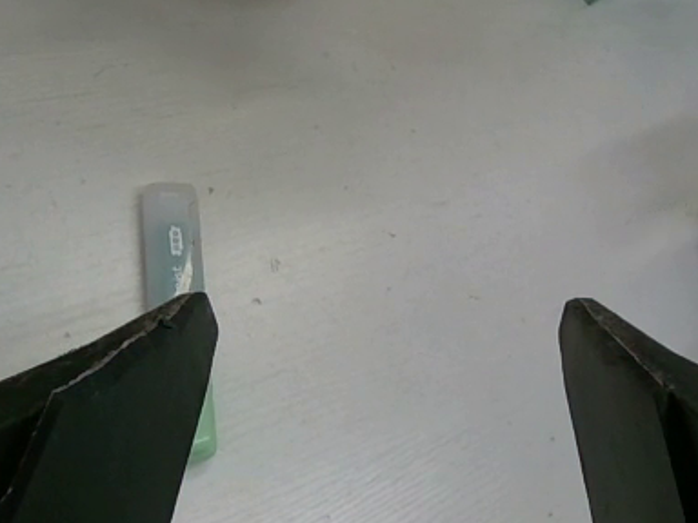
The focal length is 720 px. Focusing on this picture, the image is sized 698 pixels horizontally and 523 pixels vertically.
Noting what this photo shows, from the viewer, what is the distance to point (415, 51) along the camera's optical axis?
408 mm

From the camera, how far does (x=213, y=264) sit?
0.327 m

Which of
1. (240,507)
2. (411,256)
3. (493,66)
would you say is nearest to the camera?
(240,507)

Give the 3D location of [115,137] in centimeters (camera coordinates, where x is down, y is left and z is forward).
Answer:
(-5.5, 10.3, 32.3)

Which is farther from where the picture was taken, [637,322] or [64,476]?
[637,322]

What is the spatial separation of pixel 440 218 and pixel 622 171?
0.501 feet

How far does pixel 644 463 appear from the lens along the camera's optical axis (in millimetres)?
95

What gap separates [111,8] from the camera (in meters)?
0.338

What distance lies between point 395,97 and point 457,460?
196 mm

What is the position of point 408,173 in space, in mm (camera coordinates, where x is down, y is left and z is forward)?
(-48, -33, 384)

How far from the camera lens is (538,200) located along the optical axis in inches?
16.47

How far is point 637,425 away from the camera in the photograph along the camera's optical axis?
9.7 centimetres

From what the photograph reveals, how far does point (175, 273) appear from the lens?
1.014 ft

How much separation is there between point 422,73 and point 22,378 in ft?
1.111

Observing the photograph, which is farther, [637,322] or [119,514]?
[637,322]

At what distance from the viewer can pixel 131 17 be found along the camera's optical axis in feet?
1.116

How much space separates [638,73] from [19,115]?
39.7 cm

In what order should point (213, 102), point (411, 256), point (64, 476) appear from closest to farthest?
point (64, 476)
point (213, 102)
point (411, 256)

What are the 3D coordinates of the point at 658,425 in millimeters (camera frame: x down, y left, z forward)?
(21, -39, 88)

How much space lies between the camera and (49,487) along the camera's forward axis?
0.296 feet

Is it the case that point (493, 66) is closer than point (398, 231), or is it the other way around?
point (398, 231)

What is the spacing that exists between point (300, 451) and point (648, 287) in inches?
9.82

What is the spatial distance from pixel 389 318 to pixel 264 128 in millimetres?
113
